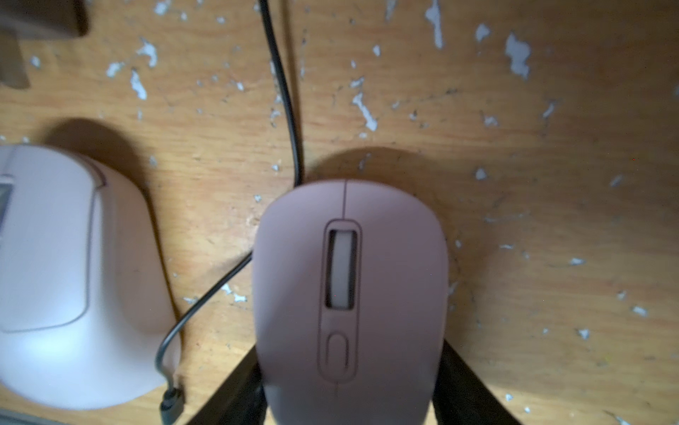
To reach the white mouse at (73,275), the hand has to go left.
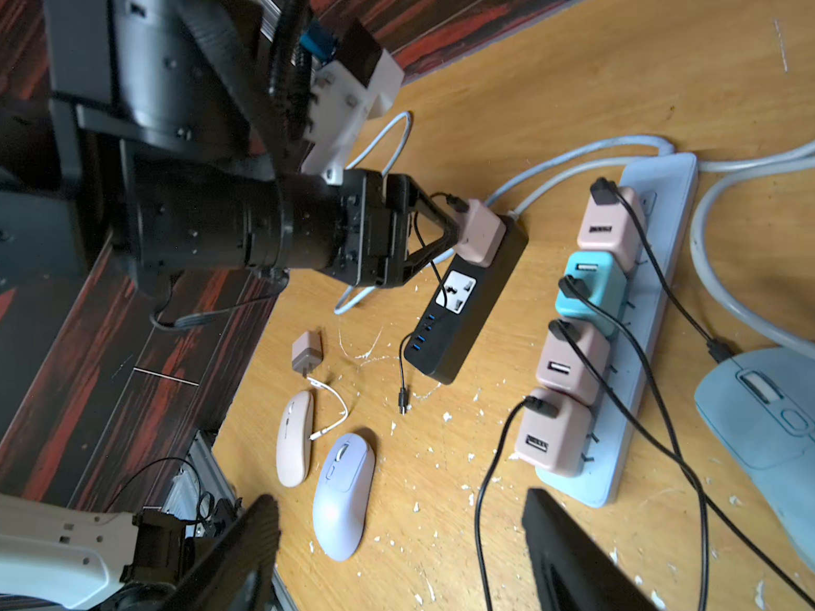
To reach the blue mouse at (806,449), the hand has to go right.
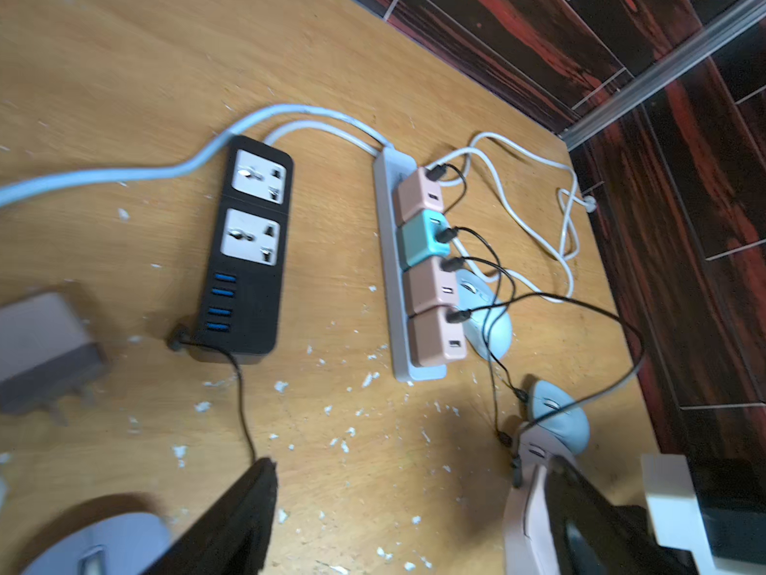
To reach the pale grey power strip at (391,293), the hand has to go left.
